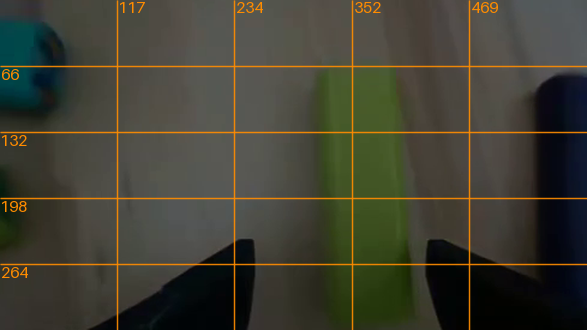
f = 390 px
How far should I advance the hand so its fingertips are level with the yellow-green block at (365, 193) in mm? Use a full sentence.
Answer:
Looking down the gripper's axis, the fingertips are behind the yellow-green block at (365, 193) by 6 millimeters.
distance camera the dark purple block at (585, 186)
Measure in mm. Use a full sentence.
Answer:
In this image, the depth of the dark purple block at (585, 186) is roughly 121 millimeters.
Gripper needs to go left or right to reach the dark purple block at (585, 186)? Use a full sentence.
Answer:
In the photo, the dark purple block at (585, 186) is found to the right of the gripper.
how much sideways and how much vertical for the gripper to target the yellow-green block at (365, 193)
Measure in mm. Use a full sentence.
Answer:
Depth aside, aligning with the yellow-green block at (365, 193) needs a move of 6 millimeters to the right and 16 millimeters up.
